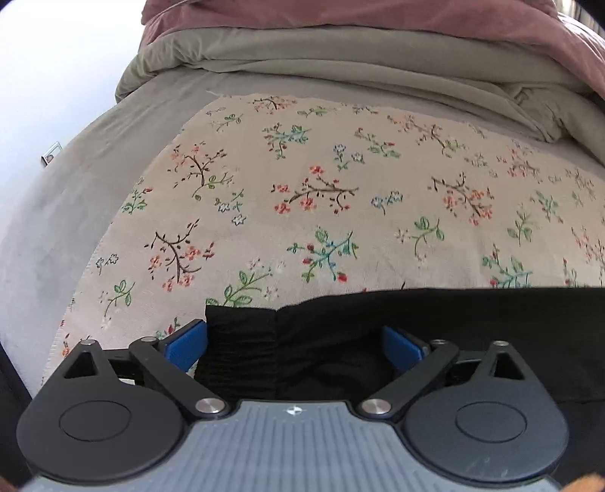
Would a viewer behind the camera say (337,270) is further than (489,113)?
No

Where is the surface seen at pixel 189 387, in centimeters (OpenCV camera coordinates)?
(-2.8, 3.4, 6.7)

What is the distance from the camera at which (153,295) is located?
164 mm

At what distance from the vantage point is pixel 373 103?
260 millimetres

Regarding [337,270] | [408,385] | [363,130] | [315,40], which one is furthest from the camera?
[315,40]

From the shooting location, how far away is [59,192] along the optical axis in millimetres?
233

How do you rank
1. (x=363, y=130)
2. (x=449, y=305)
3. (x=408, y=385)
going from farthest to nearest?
(x=363, y=130)
(x=449, y=305)
(x=408, y=385)

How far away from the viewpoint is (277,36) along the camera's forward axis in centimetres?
30.3

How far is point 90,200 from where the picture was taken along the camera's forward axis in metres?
0.221

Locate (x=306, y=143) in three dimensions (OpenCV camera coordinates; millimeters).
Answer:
(11, -97, 223)

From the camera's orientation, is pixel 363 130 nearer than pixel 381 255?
No

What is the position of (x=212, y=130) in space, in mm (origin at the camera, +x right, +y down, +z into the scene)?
(-81, -127, 251)

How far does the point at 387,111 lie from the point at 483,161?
0.354 ft

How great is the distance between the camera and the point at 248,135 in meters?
0.238

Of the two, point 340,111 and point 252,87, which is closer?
point 340,111

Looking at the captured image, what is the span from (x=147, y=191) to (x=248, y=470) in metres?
0.230

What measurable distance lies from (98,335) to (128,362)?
0.104 metres

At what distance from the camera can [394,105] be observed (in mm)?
256

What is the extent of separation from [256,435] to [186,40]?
1.751ft

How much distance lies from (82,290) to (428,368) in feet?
0.738

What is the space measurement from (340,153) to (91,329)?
229mm

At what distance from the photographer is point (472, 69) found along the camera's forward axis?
0.231 meters

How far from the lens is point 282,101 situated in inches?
10.61
